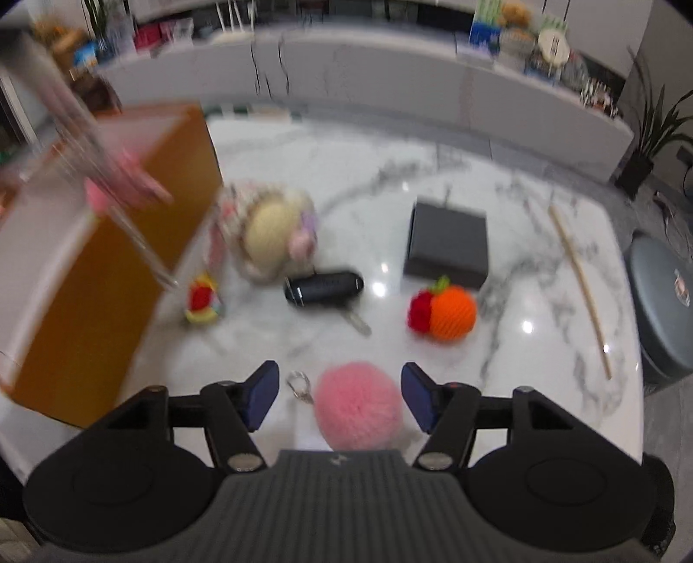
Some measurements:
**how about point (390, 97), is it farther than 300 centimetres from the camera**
No

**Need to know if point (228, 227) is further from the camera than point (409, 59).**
No

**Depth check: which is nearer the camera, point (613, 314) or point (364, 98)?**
Point (613, 314)

